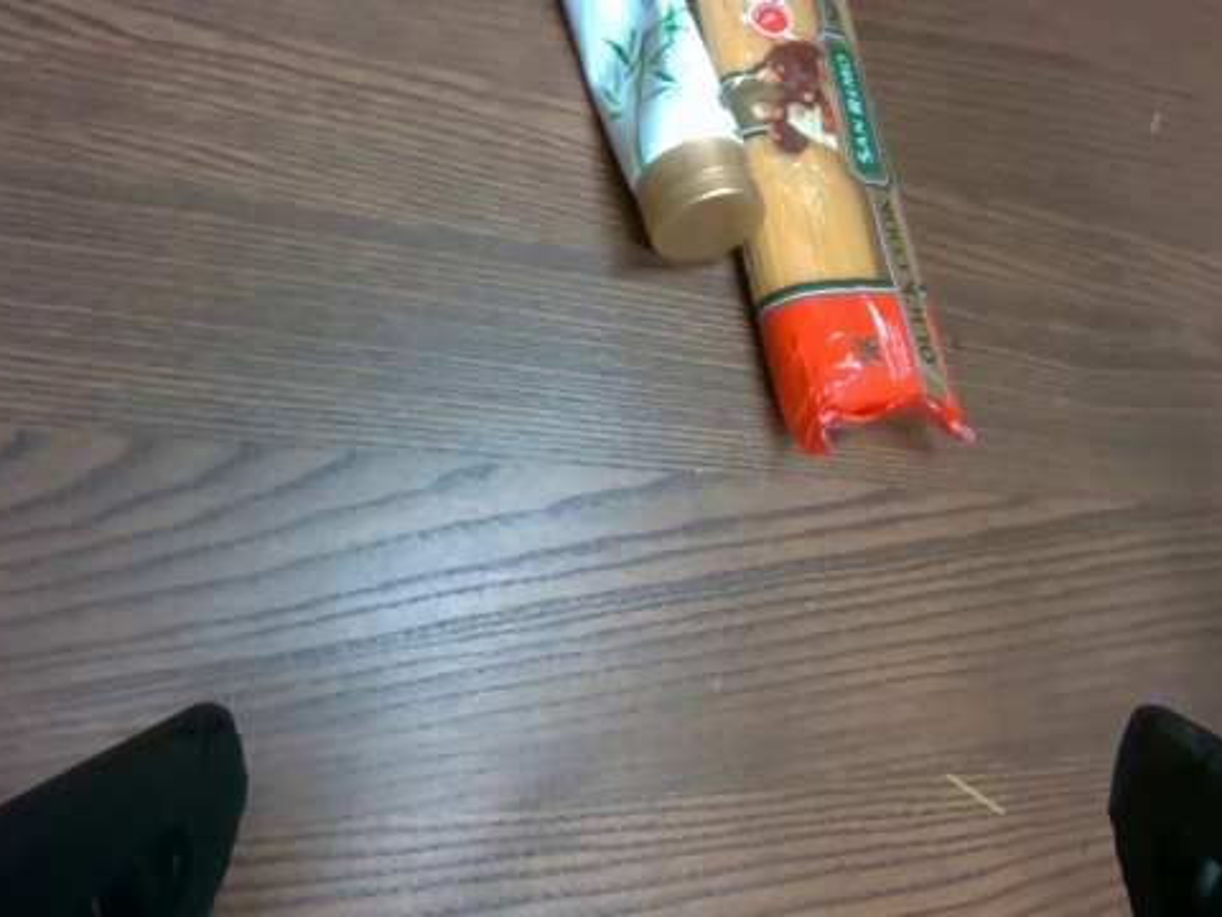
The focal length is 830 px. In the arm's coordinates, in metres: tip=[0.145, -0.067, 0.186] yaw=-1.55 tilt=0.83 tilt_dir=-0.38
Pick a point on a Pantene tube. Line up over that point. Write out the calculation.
Pantene tube: at (647, 67)
Going straight down, the gripper lands at: (427, 722)
Offset right in the image ≈ 0.060 m
Offset up in the image ≈ 0.252 m
Image right, in the arm's axes = (cos(yaw), sin(yaw)) = (cos(-1.55), sin(-1.55)) = (0.021, -1.000)
Image up, in the arm's axes = (-sin(yaw), cos(yaw)) = (1.000, 0.021)
Move = offset right × image right + offset up × image up = 0.060 × (0.021, -1.000) + 0.252 × (1.000, 0.021) = (0.253, -0.055) m
Target = tip + move = (0.145, -0.067) + (0.253, -0.055) = (0.398, -0.122) m
Length of the move = √(0.253² + (-0.055)²) = 0.259 m
Already lined up (within 0.02 m)? 0.259 ≥ 0.02, so no
